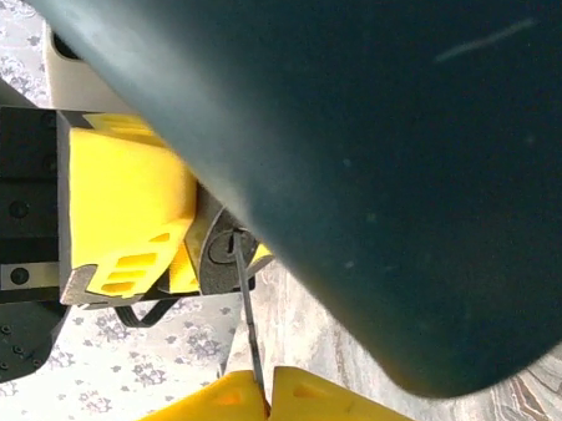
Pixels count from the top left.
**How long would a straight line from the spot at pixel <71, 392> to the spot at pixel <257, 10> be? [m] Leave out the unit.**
0.736

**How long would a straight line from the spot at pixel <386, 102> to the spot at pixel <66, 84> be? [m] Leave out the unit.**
0.143

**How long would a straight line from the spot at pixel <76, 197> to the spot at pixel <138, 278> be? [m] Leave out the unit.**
0.028

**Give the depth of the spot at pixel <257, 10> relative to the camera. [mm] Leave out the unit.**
36

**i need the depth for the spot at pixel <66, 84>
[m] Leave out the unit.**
0.153

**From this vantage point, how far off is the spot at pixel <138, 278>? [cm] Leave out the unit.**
11.7

